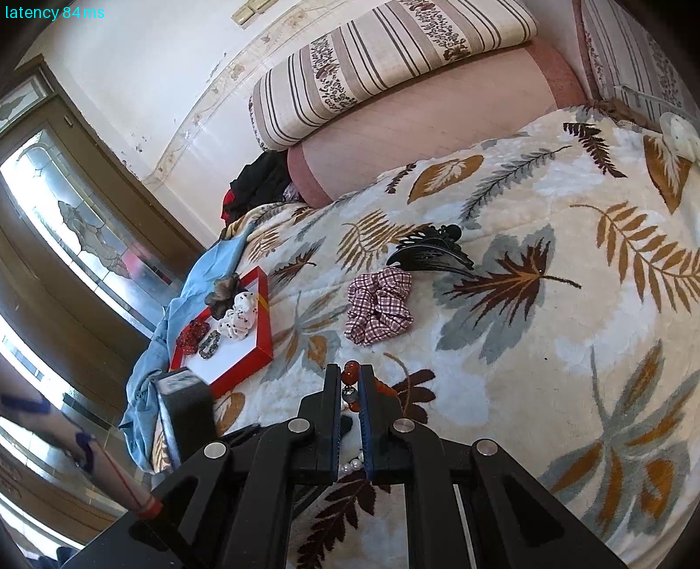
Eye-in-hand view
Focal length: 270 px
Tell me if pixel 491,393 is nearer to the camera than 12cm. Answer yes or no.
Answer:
no
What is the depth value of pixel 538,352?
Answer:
Relative to the camera, pixel 538,352 sits at a depth of 16.2cm.
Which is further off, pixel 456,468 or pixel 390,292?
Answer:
Of pixel 456,468 and pixel 390,292, the camera is farther from pixel 390,292.
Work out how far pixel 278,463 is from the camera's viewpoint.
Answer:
The distance from the camera to pixel 278,463 is 5.6cm.
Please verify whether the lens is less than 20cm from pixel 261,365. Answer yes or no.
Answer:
no
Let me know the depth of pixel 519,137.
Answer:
Along the camera's viewing axis, pixel 519,137 is 37.5cm out.
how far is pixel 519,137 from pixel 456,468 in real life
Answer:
Pixel 456,468 and pixel 519,137 are 54.0cm apart.
